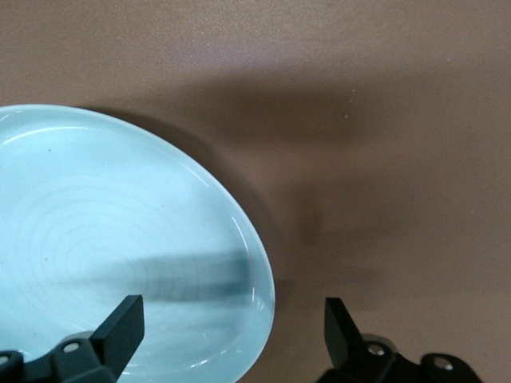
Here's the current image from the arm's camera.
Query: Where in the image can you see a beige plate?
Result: I don't see any beige plate in this image.
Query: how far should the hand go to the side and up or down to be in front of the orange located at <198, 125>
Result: No orange in view, so I can't say.
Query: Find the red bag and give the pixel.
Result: This photo doesn't show any red bag.
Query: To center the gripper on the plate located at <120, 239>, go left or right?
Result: Left, I think.
